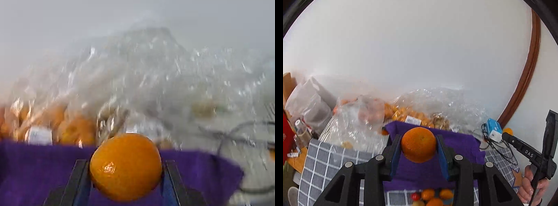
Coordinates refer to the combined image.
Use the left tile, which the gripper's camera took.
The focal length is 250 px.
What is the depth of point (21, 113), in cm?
42.8
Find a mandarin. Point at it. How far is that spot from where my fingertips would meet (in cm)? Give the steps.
Where the fingertips would meet: pixel (128, 172), depth ≈ 12.9 cm
Mandarin: pixel (125, 167), depth ≈ 10.4 cm
Ahead = object depth - fingertip depth = 10.4 - 12.9 = -2.5 cm
Right of the fingertips ≈ -0.1 cm
Down from the fingertips ≈ -1.0 cm
Distance = √(ahead² + right² + down²) = √((-2.5)² + (-0.1)² + (-1.0)²) = 2.7 cm
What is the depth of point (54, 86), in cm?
41.9
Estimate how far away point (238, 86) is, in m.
0.346
